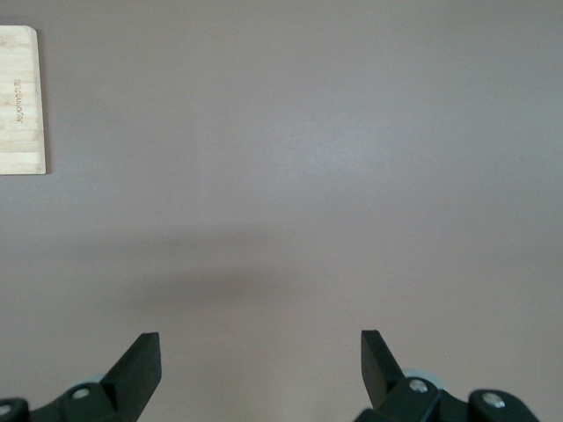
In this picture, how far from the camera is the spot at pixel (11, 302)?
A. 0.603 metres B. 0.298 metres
A
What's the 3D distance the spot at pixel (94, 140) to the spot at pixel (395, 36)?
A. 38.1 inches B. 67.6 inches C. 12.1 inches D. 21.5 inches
D
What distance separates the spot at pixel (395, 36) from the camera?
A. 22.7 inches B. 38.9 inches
A
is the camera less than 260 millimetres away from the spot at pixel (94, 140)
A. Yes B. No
B
